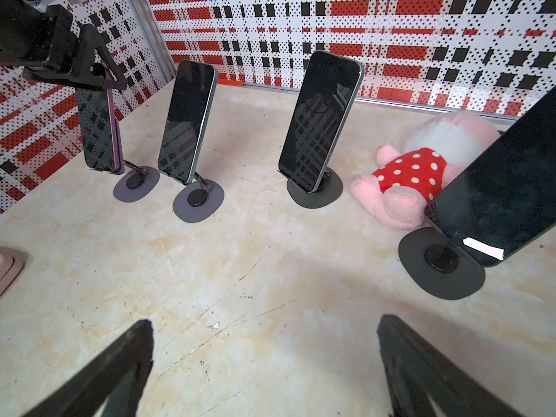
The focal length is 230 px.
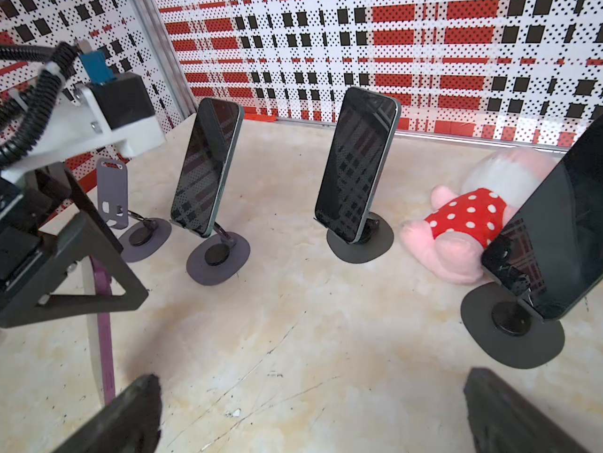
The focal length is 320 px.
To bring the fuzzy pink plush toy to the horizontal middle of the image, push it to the left.
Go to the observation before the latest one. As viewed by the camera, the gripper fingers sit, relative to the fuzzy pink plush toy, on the left.
